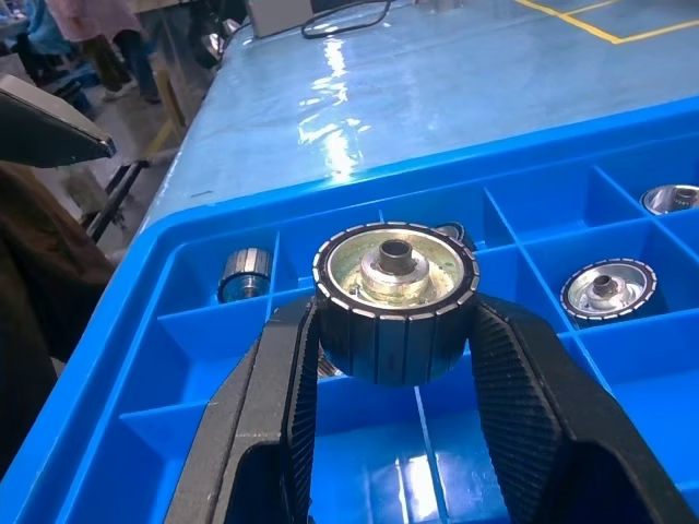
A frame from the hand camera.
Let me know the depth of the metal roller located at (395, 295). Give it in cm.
It's roughly 9.0 cm from the lens.
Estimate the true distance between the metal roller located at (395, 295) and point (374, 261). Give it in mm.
They're about 11 mm apart.
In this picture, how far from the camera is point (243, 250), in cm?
It's about 22.0 cm away.
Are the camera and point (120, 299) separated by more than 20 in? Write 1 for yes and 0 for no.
0
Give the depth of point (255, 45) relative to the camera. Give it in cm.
Roughly 83.4 cm.
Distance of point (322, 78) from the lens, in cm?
About 57.9 cm from the camera.
